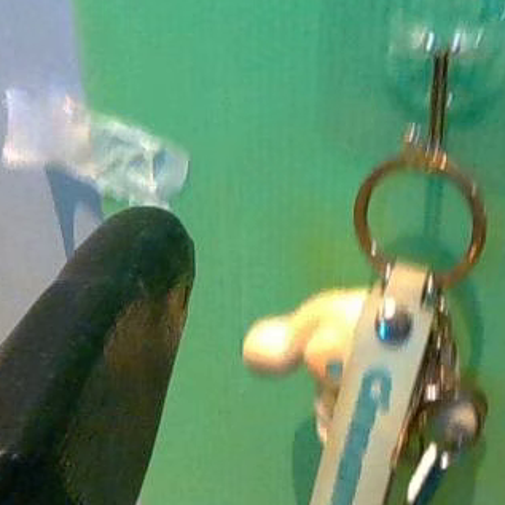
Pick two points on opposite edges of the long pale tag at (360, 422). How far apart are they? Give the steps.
Physical size ≈ 1.4 cm
Endpoints: (333, 415), (402, 434)
Size in the image = √((402 - 333)² + (434 - 415)²) = 72 px
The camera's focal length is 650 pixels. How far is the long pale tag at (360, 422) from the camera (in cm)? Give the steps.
Depth = focal length · physical size / size in the image = 650 · 1.4 / 72 = 12.6 cm
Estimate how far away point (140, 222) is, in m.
0.092
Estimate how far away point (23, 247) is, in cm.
24.0
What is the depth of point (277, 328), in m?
0.145
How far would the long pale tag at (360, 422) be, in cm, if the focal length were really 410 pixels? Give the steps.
Depth = focal length · physical size / size in the image = 410 · 1.4 / 72 = 8.0 cm
